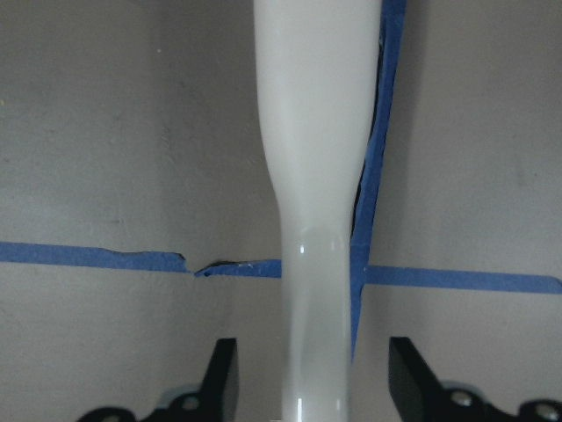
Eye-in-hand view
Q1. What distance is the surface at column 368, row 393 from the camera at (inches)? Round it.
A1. 9 in.

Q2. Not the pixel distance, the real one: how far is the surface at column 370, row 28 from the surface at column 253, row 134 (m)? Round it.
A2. 0.07 m.

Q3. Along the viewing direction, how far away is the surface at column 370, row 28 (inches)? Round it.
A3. 5 in.

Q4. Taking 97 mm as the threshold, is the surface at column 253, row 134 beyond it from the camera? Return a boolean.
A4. True

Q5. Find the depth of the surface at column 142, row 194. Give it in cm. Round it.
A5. 18 cm.

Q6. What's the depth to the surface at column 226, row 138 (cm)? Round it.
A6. 18 cm.

